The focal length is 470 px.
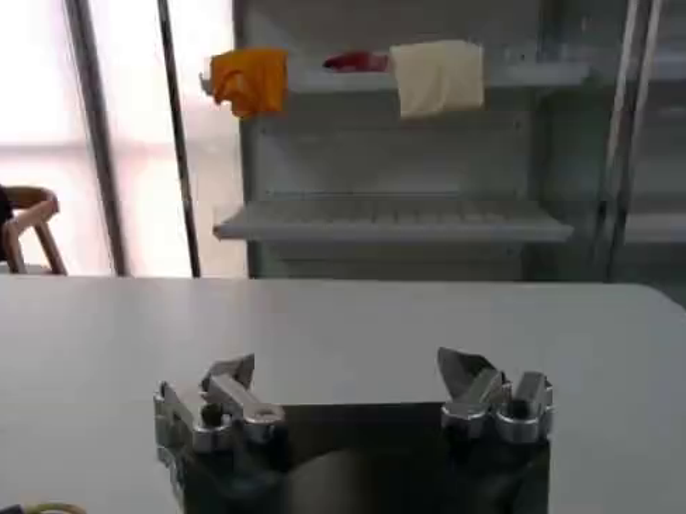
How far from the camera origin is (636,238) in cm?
109.3

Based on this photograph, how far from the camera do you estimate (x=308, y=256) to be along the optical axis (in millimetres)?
1594

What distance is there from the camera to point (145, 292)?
0.634 m

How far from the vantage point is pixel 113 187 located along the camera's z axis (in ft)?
6.264

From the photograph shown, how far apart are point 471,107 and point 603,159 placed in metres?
0.303

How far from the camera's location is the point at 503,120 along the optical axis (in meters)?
1.412

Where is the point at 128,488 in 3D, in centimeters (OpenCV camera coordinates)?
(-14.2, 15.3, 30.2)

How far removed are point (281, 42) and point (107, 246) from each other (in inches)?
45.55

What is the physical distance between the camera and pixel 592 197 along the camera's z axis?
1.171 meters

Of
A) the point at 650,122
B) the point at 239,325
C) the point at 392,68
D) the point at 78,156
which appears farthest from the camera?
the point at 78,156

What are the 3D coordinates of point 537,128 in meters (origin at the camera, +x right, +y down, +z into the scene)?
(0.581, -0.383, 1.398)

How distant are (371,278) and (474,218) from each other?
0.467m

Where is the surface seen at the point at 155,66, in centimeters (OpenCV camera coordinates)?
(-70.3, -71.1, 174.0)

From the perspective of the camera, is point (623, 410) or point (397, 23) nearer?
point (623, 410)

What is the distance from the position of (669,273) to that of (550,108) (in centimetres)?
65.4

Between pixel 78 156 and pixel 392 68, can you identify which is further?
pixel 78 156

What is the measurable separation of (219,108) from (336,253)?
0.705m

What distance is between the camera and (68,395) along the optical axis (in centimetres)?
40.6

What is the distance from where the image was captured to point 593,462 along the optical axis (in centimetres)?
31.3

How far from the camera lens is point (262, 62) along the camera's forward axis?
1.096m

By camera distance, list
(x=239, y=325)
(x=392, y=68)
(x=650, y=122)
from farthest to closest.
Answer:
(x=650, y=122) > (x=392, y=68) > (x=239, y=325)

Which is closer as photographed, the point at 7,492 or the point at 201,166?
the point at 7,492

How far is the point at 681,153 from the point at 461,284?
1.180 metres
